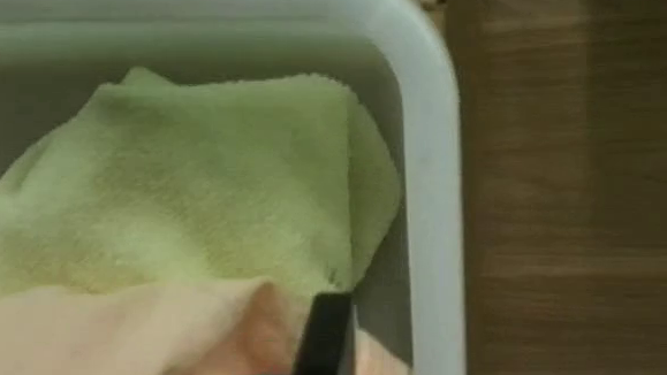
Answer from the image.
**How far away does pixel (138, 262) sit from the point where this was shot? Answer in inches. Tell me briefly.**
10.5 in, roughly.

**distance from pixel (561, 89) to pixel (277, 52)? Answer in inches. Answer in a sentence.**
I get 4.2 in.

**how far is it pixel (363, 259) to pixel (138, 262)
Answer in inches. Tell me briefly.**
Just about 3.1 in.

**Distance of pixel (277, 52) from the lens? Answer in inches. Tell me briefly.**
12.2 in, roughly.

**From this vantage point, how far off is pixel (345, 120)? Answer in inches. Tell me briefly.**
Around 11.5 in.

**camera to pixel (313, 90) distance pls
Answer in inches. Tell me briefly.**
About 11.2 in.

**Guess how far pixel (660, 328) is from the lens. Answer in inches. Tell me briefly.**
Depth: 12.8 in.

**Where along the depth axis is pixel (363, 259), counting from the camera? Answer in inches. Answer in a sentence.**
I'd estimate 11.9 in.

